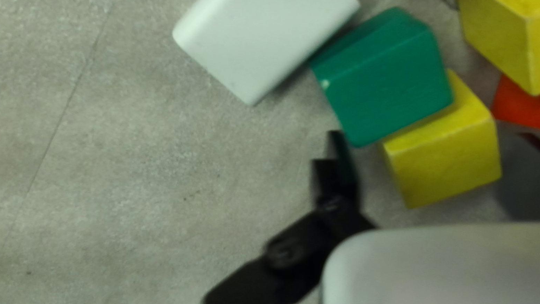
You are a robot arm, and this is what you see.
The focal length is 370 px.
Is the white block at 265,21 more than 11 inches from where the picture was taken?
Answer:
No.
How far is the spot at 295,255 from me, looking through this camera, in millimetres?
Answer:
About 101 millimetres.
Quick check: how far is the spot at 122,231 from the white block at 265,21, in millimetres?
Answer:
About 140 millimetres.
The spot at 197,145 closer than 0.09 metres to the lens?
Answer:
No.
